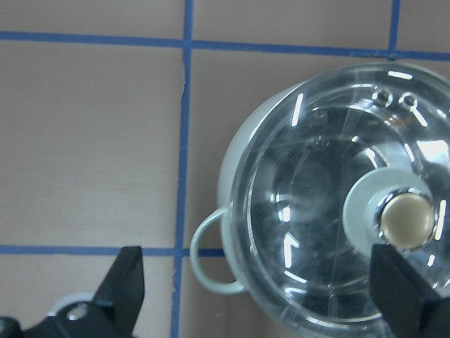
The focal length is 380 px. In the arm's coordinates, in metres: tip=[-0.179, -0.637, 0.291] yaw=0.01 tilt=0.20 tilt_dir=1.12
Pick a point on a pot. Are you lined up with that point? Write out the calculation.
Pot: pixel (359, 157)
Where the gripper would land: (230, 206)
Gap right in the picture ~ 0.143 m
Gap up in the picture ~ 0.039 m
Picture right, in the arm's axes = (cos(yaw), sin(yaw)) = (cos(0.01), sin(0.01)) = (1.000, 0.010)
Picture up, in the arm's axes = (-sin(yaw), cos(yaw)) = (-0.010, 1.000)
Move = gap right * picture right + gap up * picture up = 0.143 * (1.000, 0.010) + 0.039 * (-0.010, 1.000) = (0.143, 0.040) m
New position = tip + move = (-0.179, -0.637) + (0.143, 0.040) = (-0.036, -0.597) m
Length of the move = sqrt(0.143**2 + 0.040**2) = 0.148 m
Lined up (within 0.02 m)? 0.148 >= 0.02, so no
